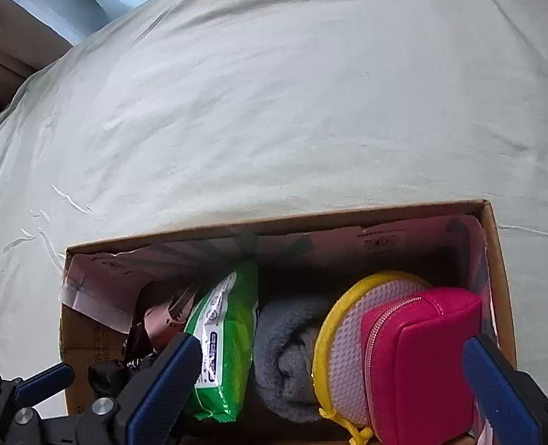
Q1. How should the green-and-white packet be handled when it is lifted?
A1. It should be gripped gently, as its soft packaging could be crushed or torn.

Q2. how far apart the grey cloth seen at (285,361) and the green wipes pack seen at (223,340)
[centimetres] Spell it out.
A2. four centimetres

Q3. For this image, determine the depth of the point at (393,53). [centimetres] Spell it out.
A3. twenty-seven centimetres

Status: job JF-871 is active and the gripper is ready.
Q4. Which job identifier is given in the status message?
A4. JF-871

Q5. So how far is the point at (481,322) from the pale green sheet seen at (329,98) (centimetres)? Spell it out.
A5. twenty-three centimetres

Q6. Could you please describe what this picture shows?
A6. The picture shows an open cardboard box on a pale sheet, holding a green-and-white packet, a rolled grey cloth, a yellow-rimmed mesh item, a pink zipped pouch and some dark items, with gripper fingers at the lower edge.

Q7. The grey cloth seen at (285,361) or the open cardboard box seen at (499,267): which one is farther away from the camera?
A7. the grey cloth

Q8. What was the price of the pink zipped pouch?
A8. The photo cannot show its price.

